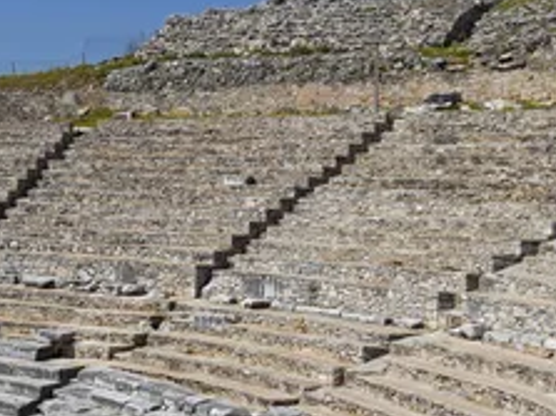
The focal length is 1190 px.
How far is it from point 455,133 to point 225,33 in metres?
13.4

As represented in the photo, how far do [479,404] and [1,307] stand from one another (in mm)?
8947

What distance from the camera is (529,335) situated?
14134 mm

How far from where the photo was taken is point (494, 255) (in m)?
16.5

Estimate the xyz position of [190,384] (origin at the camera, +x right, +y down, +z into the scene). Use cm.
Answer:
(-110, 224, 1490)

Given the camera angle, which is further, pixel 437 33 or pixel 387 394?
pixel 437 33

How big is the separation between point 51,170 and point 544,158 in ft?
31.6

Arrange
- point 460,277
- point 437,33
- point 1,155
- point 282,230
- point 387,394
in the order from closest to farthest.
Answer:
point 387,394 < point 460,277 < point 282,230 < point 1,155 < point 437,33

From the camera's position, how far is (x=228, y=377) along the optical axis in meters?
15.1

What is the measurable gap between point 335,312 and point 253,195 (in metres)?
4.86

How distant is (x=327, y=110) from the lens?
27308mm

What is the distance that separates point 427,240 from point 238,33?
662 inches

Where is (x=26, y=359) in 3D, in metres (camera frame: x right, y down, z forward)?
(-3.51, 2.12, 16.21)

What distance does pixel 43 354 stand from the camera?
16.4 m

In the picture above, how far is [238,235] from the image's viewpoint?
19555 mm

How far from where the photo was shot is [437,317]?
15.6 meters

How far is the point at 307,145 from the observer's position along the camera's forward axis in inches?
886

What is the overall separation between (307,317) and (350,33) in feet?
52.4

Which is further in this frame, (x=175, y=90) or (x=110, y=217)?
(x=175, y=90)

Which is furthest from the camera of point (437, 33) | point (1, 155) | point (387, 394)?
point (437, 33)

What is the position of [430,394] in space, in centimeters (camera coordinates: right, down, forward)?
(160, 200, 1284)

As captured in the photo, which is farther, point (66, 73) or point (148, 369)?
point (66, 73)

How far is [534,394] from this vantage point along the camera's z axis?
1207cm
